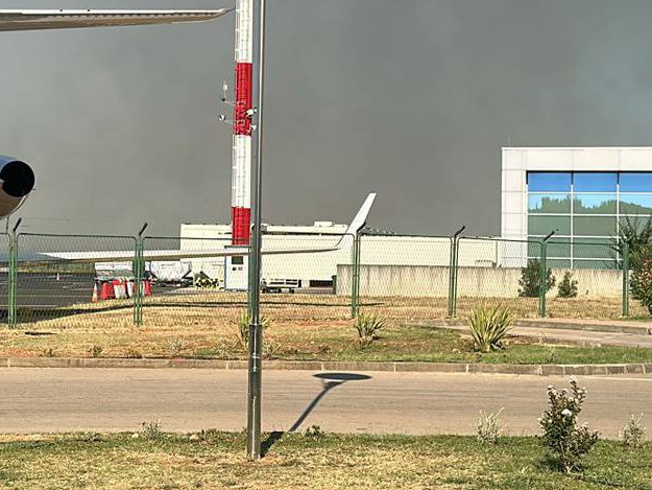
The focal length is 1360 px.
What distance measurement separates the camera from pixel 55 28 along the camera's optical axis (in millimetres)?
29477

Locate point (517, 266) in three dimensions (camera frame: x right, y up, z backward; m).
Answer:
(7.32, -0.81, -53.10)

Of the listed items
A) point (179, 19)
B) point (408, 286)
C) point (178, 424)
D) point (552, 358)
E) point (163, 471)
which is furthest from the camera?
point (408, 286)

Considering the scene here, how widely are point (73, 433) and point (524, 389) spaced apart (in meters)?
6.89

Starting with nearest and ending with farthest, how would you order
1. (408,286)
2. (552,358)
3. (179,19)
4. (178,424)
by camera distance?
(178,424) < (552,358) < (179,19) < (408,286)

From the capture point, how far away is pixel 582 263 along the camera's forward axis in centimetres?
6018

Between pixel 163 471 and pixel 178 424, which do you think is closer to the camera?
pixel 163 471

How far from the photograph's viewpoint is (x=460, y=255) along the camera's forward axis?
58.0 m

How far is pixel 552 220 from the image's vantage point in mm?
66622

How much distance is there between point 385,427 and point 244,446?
2074mm

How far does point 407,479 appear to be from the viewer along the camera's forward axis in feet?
31.3

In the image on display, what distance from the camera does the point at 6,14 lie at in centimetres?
2800

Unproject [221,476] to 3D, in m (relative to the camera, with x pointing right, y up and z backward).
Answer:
(-0.74, -1.62, -9.61)

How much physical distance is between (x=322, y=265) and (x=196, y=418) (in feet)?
159

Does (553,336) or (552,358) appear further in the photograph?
(553,336)

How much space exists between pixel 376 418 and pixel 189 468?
3.88m

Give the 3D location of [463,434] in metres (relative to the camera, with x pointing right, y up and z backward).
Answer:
(1.21, -1.67, -12.30)

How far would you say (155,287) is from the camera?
5974 centimetres

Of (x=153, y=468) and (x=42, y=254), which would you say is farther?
(x=42, y=254)

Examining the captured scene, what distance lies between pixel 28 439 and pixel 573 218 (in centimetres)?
5644

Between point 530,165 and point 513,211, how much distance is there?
237 cm

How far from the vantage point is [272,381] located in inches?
686

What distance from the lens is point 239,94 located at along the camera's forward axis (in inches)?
1319
